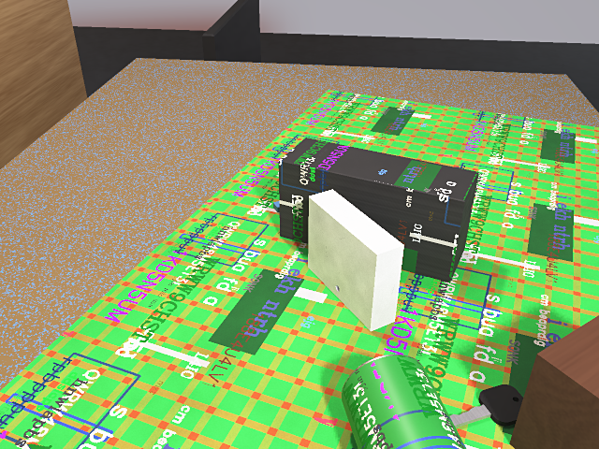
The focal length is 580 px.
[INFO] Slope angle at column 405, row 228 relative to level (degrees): 90°
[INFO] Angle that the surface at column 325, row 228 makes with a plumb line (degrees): 0°
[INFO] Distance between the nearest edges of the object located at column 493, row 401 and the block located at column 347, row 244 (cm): 8 centimeters
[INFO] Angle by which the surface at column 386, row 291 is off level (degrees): 90°
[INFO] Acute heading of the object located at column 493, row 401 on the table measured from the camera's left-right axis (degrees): 19°
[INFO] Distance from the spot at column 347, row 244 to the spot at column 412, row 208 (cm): 7 centimeters
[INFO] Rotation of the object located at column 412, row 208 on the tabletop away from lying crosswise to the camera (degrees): 26°
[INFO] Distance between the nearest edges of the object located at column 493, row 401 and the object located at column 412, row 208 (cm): 11 centimeters
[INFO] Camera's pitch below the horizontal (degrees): 32°
